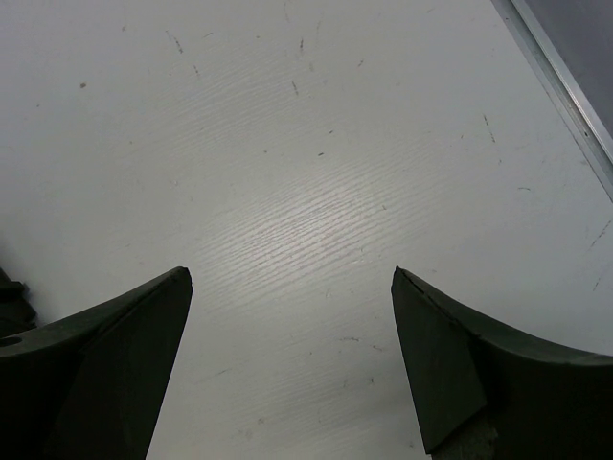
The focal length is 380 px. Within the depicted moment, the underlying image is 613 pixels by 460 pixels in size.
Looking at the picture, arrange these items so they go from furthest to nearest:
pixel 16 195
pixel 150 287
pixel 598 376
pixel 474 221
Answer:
1. pixel 16 195
2. pixel 474 221
3. pixel 150 287
4. pixel 598 376

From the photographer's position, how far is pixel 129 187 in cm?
36.4

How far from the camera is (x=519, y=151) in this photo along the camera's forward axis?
30.4 centimetres

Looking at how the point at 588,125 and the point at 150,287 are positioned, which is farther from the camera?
the point at 588,125

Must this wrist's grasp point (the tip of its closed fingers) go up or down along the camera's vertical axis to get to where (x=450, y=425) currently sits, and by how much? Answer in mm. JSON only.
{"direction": "down", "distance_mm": 29}

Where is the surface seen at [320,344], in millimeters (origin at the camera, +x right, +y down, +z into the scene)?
(11, 91, 314)

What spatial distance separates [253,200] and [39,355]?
0.279m

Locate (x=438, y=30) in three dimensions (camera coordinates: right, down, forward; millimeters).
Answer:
(116, -182, 329)

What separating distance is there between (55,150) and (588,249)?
49.9cm

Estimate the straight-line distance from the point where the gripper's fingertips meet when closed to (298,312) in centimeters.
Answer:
17.8

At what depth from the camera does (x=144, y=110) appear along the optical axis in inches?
14.66

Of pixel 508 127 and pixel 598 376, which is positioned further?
pixel 508 127

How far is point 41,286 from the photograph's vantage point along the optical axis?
36.8cm

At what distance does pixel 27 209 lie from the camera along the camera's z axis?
38.2 cm

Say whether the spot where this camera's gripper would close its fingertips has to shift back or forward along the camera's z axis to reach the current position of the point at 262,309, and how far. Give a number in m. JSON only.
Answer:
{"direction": "forward", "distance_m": 0.177}

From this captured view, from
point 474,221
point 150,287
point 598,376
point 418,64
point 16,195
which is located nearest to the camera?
point 598,376

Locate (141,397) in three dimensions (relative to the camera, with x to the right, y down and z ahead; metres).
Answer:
(-0.047, 0.046, 0.107)

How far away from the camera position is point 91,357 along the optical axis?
8.2 centimetres

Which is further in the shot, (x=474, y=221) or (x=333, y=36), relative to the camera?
(x=333, y=36)

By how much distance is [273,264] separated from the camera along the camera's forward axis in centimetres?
32.9

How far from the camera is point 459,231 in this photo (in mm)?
305

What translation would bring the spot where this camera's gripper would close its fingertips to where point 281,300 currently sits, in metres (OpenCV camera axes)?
(-0.016, 0.039, 0.175)

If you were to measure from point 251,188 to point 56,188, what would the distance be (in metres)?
0.209

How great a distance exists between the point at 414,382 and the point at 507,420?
5.7 centimetres

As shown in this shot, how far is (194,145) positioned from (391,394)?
0.926 feet

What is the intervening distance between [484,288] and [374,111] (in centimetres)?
17.6

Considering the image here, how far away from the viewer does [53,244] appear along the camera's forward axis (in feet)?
1.220
